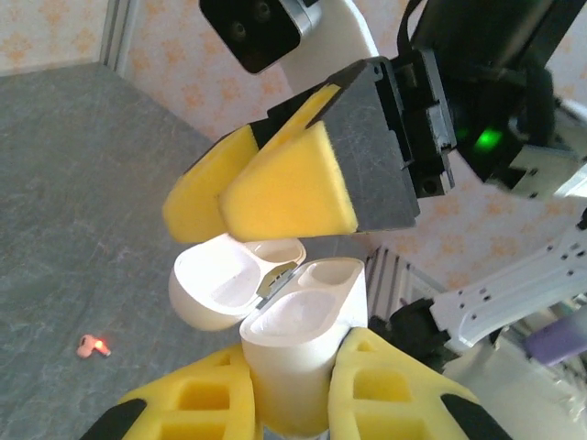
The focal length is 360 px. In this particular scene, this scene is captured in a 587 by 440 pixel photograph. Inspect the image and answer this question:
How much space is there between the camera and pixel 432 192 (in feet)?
0.513

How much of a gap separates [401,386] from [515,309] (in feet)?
1.359

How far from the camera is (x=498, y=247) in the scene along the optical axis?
720mm

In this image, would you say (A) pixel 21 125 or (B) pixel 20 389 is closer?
(B) pixel 20 389

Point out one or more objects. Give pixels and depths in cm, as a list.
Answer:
- white charging case (297, 348): 7.1 cm

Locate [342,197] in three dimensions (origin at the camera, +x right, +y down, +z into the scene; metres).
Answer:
(0.015, -0.007, 0.104)

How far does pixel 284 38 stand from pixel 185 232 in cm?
9.6

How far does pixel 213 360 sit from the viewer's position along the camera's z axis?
7.7 cm

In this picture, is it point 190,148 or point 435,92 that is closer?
point 435,92

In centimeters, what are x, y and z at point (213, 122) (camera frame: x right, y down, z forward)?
(-16.8, -21.8, 79.7)

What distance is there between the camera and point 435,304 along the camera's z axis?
0.462 m

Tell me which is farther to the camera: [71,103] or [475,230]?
[475,230]

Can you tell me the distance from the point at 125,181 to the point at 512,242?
72.1 centimetres

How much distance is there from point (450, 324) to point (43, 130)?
645mm

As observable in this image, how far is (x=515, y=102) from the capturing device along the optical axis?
7.88 inches

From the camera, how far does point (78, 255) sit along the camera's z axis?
444 millimetres

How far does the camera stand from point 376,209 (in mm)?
113

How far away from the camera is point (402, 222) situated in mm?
123
